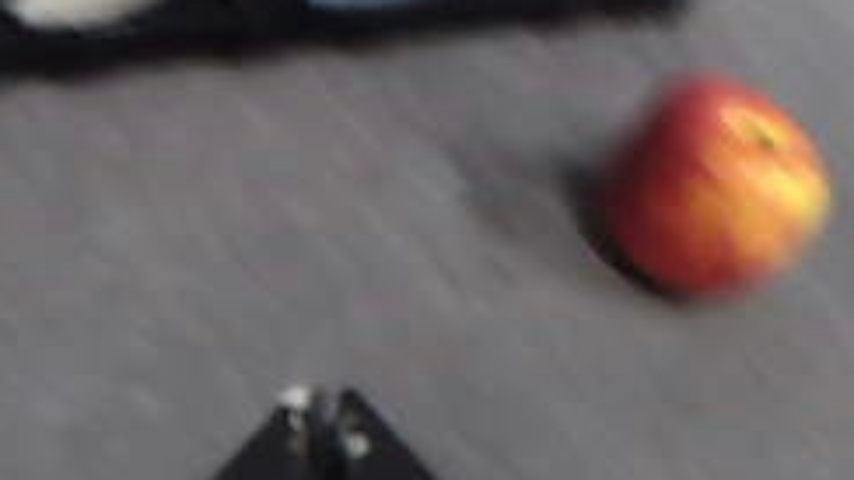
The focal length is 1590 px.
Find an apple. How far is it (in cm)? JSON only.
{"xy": [722, 190], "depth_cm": 53.3}
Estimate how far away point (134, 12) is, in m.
0.543
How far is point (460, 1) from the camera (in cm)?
63.7
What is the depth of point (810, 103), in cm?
72.3
